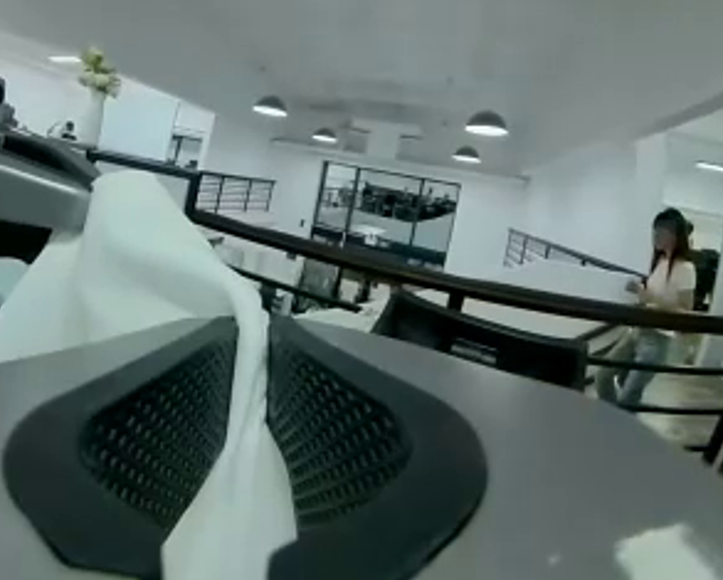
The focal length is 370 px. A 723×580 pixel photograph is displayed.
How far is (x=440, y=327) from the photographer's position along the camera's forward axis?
56.7 cm

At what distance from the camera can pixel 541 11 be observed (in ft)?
10.755

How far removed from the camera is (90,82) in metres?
1.099

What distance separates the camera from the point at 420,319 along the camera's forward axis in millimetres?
589

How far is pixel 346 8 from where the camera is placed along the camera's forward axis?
12.186 feet

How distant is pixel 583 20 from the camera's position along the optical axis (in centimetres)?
332.2

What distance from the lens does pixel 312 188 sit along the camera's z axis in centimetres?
671.1

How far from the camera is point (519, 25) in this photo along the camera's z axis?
366.9cm
